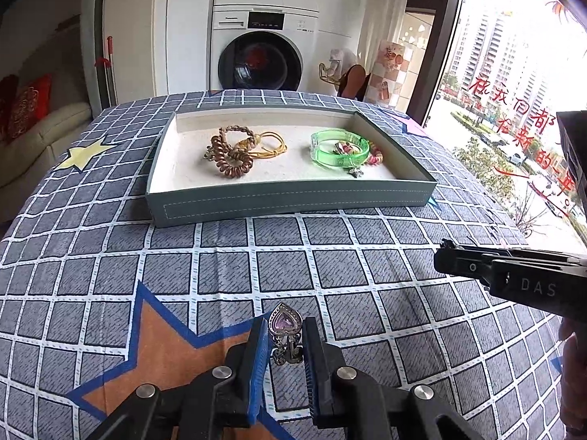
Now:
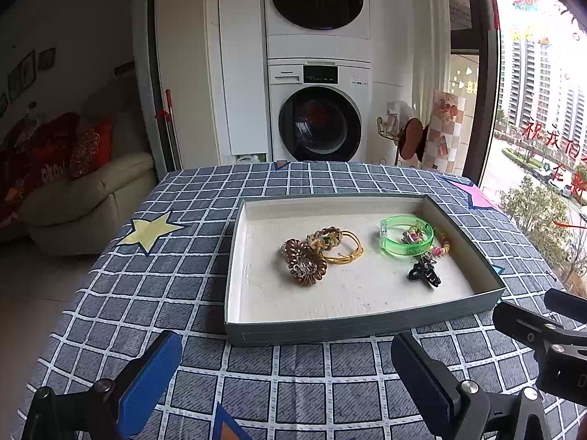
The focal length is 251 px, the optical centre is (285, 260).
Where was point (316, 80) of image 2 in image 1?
[261, 26]
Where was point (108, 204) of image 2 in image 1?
[46, 156]
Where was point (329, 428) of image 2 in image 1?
[255, 297]
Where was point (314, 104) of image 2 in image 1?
[256, 48]
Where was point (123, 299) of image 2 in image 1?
[56, 212]
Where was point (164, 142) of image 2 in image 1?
[102, 90]
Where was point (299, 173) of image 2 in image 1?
[232, 98]
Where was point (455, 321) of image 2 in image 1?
[386, 209]
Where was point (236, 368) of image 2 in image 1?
[158, 246]
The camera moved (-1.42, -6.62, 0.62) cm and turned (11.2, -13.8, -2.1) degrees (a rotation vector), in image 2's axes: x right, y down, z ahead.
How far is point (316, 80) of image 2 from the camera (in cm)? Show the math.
Same point in image 1: (261, 26)
Lens distortion: too large to triangulate
Depth ~ 113.4 cm
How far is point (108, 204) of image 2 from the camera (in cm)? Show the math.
Same point in image 1: (46, 156)
Lens distortion: too large to triangulate
Depth ~ 88.5 cm
